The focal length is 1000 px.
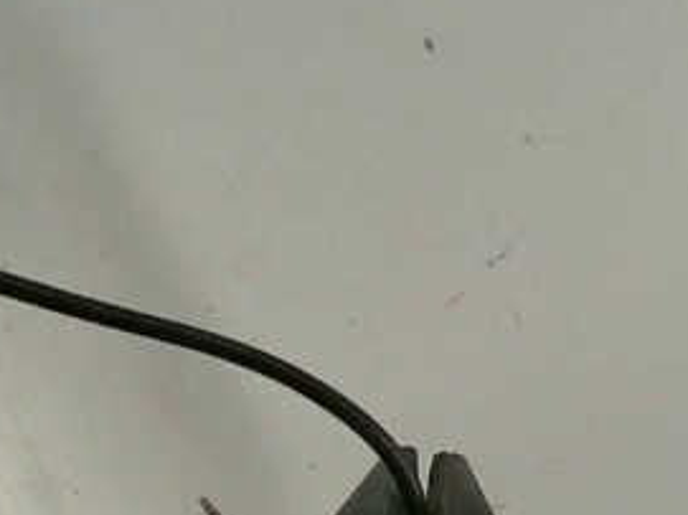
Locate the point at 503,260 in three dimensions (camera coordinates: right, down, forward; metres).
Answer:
(0.083, 0.002, 0.513)

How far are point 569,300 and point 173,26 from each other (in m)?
0.244

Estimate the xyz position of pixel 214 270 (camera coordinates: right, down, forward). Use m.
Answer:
(-0.054, 0.006, 0.434)

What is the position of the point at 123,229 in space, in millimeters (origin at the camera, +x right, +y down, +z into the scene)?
(-88, -10, 418)

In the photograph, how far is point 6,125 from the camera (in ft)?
1.318

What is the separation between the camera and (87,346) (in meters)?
0.402

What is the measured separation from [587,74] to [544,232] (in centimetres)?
9.9

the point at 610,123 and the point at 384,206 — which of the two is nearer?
the point at 384,206

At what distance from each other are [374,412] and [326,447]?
3.0 centimetres

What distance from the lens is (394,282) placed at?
0.477 metres

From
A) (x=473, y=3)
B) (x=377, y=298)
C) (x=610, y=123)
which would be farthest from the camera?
(x=610, y=123)

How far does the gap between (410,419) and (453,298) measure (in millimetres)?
66

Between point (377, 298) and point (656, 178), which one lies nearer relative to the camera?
point (377, 298)

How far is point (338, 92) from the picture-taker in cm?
47.8

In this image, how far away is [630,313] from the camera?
554 mm

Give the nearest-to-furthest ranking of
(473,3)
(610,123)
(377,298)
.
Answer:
(377,298) → (473,3) → (610,123)

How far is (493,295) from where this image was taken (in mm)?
506

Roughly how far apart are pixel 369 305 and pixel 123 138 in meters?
0.131

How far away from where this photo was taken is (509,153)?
524 millimetres

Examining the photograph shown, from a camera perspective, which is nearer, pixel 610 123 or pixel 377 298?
pixel 377 298

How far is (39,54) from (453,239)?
0.204 metres

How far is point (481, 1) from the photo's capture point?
530 millimetres

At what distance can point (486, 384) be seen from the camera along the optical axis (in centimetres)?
49.6
